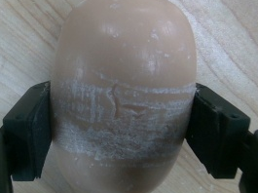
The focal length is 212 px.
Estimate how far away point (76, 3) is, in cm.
8.9
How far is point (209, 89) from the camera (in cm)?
9.6
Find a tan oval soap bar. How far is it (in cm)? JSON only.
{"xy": [124, 95], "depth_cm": 6.2}
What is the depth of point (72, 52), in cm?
6.6
